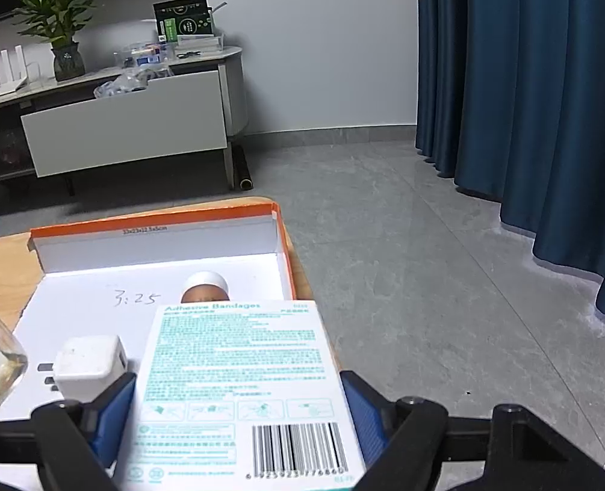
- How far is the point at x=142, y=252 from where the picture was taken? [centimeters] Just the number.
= 37.7
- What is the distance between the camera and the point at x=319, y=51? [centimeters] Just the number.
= 162.1
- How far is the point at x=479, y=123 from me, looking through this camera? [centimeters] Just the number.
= 129.2
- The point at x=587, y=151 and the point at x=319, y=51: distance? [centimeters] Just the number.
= 108.1
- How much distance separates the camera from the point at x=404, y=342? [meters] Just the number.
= 0.848
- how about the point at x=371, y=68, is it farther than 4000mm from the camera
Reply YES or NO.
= NO
